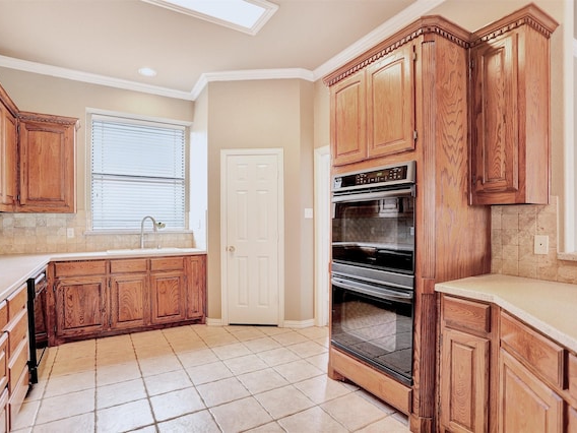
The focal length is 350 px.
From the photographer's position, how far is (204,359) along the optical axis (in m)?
3.03

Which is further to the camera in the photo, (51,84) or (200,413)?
(51,84)

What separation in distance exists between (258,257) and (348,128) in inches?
77.2

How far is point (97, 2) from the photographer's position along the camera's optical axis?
105 inches

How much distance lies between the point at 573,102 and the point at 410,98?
97 centimetres

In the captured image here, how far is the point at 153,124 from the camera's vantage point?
4444mm

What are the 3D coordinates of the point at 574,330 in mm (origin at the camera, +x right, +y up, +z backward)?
(922, -368, -1140)

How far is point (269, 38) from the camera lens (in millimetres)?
3227

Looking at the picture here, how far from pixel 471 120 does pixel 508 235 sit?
752 mm

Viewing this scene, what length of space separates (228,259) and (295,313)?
0.98 metres

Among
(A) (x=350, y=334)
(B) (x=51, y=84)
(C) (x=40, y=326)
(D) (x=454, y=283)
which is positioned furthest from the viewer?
(B) (x=51, y=84)

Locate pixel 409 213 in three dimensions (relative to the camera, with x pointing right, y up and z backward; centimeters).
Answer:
(71, 2, -204)

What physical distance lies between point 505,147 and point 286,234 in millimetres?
2358

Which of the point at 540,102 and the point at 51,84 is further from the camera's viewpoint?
the point at 51,84

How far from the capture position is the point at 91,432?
2.00 meters

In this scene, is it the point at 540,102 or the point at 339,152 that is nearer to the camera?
the point at 540,102

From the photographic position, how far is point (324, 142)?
12.6ft

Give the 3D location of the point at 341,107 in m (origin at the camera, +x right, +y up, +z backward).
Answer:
(0.40, 0.82, -2.61)

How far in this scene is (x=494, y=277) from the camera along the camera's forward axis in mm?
2112

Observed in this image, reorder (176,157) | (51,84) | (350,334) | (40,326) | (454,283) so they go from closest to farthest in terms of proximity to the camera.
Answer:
1. (454,283)
2. (350,334)
3. (40,326)
4. (51,84)
5. (176,157)

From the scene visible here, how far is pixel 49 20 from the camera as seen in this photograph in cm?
288

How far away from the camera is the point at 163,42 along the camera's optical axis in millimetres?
3265

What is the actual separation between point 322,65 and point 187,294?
296 cm
